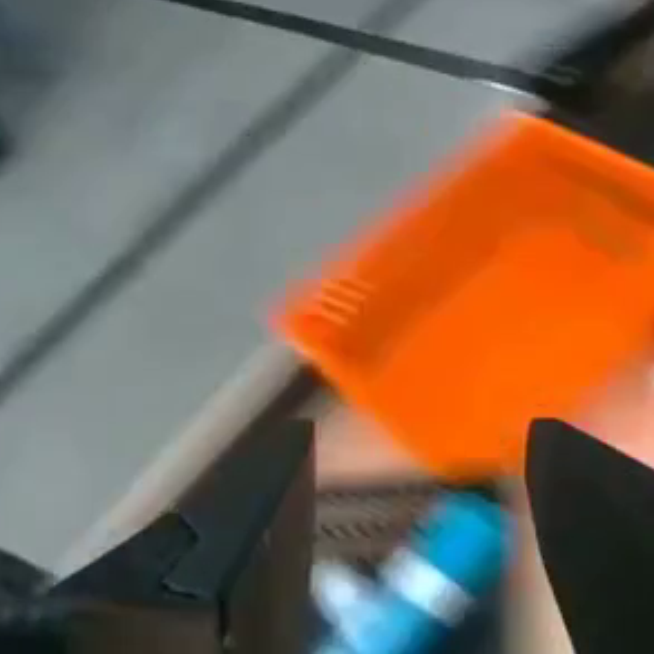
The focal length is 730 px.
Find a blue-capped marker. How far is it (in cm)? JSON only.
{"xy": [411, 590], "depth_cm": 24.0}
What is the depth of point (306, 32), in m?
2.318
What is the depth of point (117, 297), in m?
1.833
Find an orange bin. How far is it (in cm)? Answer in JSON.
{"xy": [512, 313], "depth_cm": 33.9}
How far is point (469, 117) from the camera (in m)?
1.782
